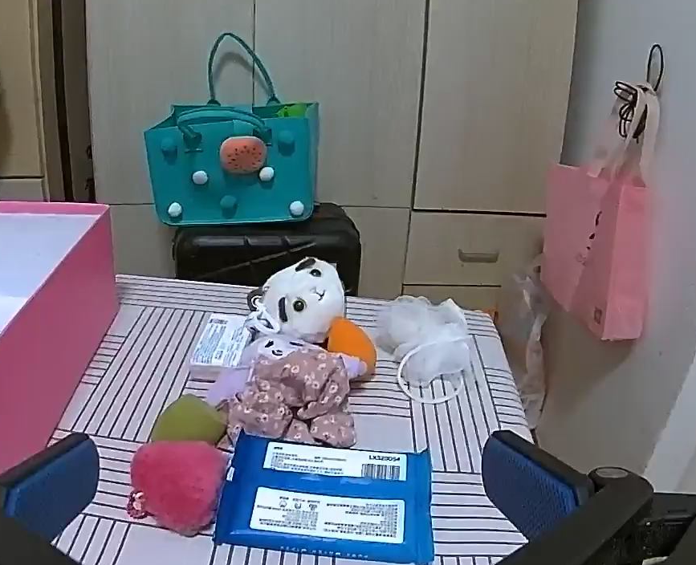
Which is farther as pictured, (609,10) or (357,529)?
(609,10)

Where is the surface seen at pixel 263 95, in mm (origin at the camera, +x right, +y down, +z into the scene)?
(-166, -382, 1173)

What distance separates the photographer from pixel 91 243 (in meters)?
0.466

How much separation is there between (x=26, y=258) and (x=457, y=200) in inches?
39.35

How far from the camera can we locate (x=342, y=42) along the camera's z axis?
3.781 feet

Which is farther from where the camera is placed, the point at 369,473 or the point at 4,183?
the point at 4,183

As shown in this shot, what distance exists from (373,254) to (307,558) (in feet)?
3.536

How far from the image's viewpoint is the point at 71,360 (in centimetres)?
42.9

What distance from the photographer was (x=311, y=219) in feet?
3.796

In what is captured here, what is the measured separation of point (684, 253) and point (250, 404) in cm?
73.7

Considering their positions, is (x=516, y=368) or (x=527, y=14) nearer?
(x=527, y=14)

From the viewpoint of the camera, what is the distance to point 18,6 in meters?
1.110

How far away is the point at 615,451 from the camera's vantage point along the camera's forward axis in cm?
100.2

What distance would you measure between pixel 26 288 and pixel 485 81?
102.0cm

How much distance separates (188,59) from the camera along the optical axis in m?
1.129

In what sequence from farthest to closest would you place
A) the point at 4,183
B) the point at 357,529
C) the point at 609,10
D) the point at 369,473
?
the point at 4,183 → the point at 609,10 → the point at 369,473 → the point at 357,529

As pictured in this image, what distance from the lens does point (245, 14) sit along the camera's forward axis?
1.105 metres

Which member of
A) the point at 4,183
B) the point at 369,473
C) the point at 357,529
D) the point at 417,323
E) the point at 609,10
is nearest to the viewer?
the point at 357,529

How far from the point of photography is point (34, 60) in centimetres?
117.5

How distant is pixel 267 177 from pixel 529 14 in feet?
2.211

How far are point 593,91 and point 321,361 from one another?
3.468 ft

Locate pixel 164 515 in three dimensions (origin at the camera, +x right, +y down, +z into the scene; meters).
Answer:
(-0.107, 0.138, 0.323)

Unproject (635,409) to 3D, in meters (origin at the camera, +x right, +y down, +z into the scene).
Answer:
(0.504, 0.214, 0.940)
